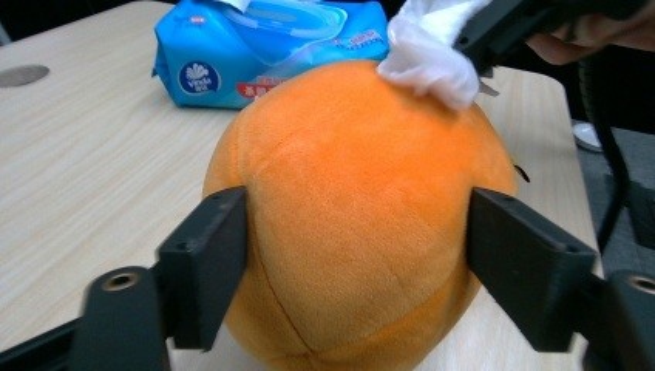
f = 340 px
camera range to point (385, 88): 10.5 centimeters.
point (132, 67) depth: 35.5 centimeters.
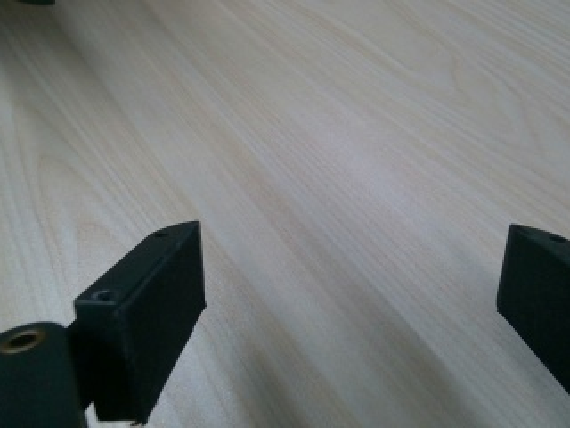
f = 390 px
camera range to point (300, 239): 14.0 centimeters.
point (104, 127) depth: 17.7 centimeters.
